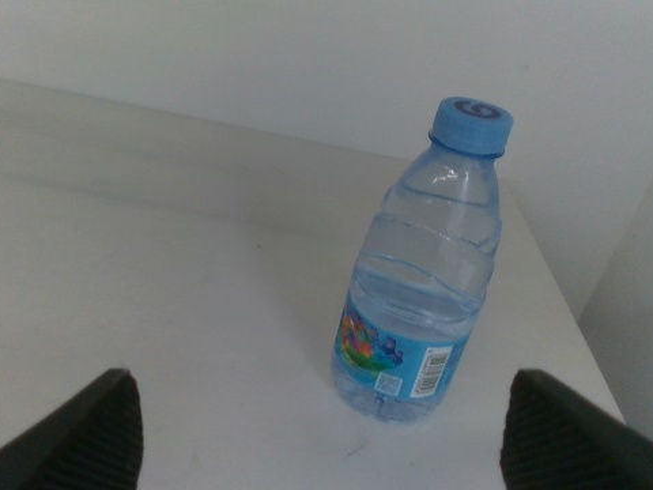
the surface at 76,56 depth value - 0.600 m.
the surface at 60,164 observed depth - 0.474 m.
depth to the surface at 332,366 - 0.330 m.
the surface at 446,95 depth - 0.597 m.
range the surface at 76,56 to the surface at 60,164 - 0.180 m.
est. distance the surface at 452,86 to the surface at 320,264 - 0.257 m.
